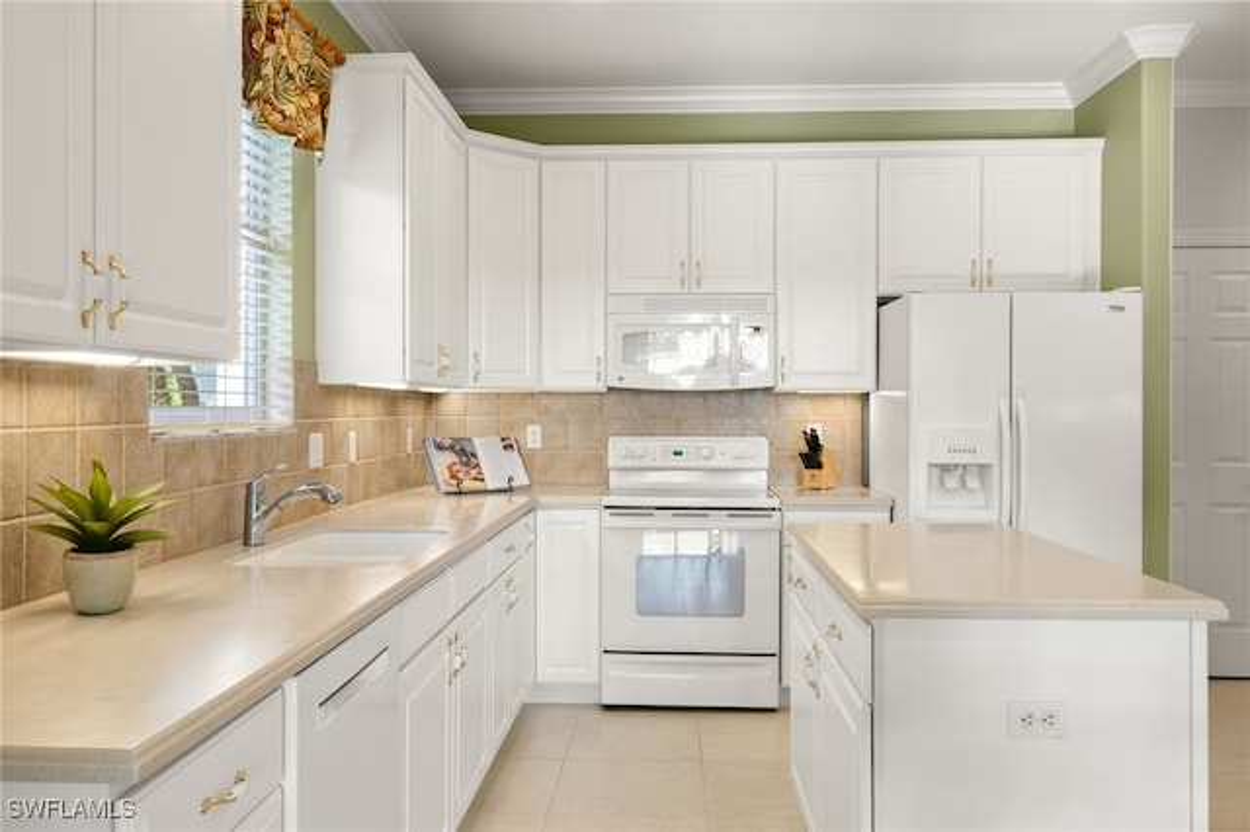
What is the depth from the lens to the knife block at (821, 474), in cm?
369.7
